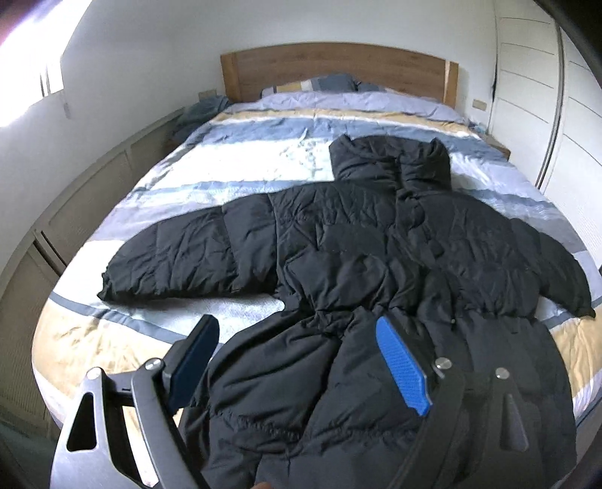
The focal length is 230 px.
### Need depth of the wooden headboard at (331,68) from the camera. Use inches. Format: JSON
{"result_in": 51.0}

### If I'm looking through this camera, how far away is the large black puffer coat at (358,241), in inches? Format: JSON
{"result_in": 14.0}

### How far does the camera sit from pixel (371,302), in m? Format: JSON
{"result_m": 0.268}

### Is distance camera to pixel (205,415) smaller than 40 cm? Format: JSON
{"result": true}

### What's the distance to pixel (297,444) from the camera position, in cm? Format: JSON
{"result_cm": 16.5}

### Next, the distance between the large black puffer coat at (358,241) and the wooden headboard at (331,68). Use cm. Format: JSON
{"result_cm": 165.0}

